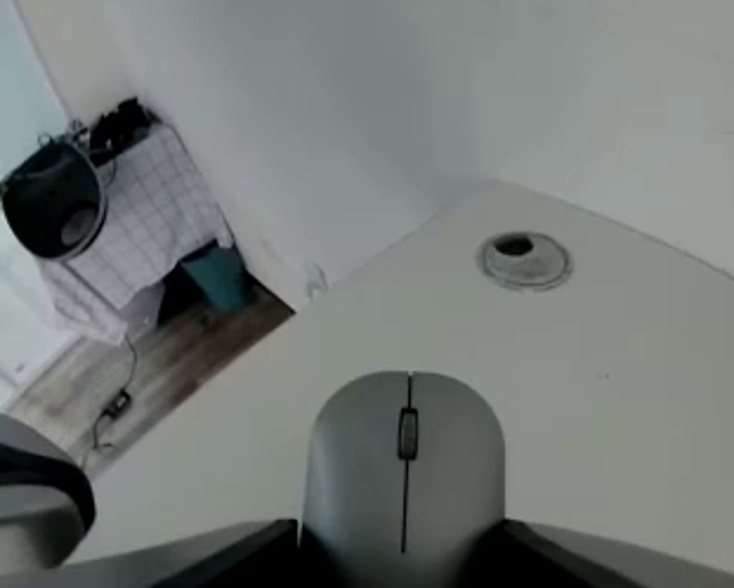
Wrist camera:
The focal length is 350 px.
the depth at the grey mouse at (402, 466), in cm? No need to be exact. 9 cm
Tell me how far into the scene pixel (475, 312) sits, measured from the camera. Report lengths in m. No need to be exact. 0.21 m
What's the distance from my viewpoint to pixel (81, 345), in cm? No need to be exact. 160 cm
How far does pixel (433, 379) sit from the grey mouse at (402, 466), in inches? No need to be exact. 1 in
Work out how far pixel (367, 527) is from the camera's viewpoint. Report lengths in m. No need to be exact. 0.08 m
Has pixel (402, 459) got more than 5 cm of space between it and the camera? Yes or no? yes
